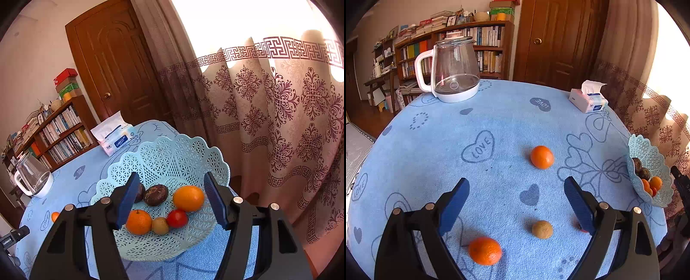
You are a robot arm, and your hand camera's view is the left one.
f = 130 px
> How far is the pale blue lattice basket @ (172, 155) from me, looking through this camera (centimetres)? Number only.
25
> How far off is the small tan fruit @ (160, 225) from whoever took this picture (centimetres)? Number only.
14
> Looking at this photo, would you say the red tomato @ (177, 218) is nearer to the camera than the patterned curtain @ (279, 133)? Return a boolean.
True
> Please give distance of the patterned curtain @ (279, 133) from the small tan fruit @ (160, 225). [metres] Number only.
0.34
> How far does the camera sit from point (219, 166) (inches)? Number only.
6
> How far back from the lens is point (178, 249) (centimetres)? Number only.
10
